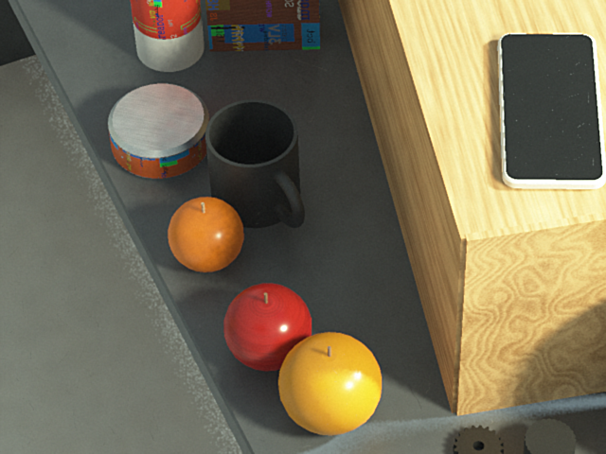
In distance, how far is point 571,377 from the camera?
4.831 ft

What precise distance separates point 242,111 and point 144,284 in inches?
36.86

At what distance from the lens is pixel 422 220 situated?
4.864ft

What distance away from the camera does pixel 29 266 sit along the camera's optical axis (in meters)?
2.536

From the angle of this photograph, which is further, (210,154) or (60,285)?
(60,285)

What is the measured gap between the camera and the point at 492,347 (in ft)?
4.674

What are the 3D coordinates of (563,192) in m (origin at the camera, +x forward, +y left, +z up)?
(1.351, -0.180, 0.024)

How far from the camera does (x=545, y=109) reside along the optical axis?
4.562 ft

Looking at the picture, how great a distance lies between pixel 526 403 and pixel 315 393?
0.172 meters

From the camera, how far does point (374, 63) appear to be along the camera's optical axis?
63.39 inches

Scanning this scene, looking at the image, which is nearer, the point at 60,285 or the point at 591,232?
the point at 591,232

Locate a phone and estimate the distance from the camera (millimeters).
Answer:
(550,112), 1388 millimeters

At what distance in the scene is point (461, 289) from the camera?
137.0cm

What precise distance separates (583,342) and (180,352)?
1.065 metres

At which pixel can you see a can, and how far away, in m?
(159, 130), 1.634 m

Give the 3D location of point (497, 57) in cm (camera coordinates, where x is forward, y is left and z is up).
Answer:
(143.7, -14.3, 12.5)

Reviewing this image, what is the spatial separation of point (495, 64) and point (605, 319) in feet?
0.662

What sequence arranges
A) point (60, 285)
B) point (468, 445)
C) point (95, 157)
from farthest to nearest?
point (60, 285)
point (95, 157)
point (468, 445)

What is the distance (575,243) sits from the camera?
134.8 cm
